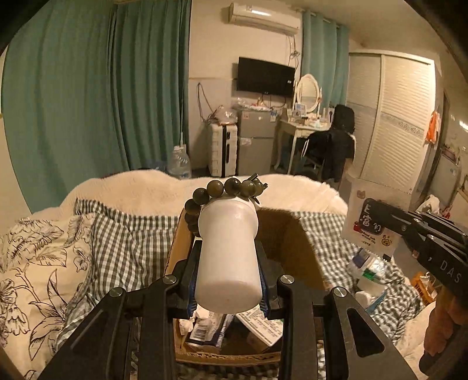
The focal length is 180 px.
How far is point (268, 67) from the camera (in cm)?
164.6
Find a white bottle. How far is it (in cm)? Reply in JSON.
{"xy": [228, 286], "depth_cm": 6.9}
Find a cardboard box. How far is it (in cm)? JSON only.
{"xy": [281, 235], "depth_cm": 38.5}
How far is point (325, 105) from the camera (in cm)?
198.4
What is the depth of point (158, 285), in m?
0.071
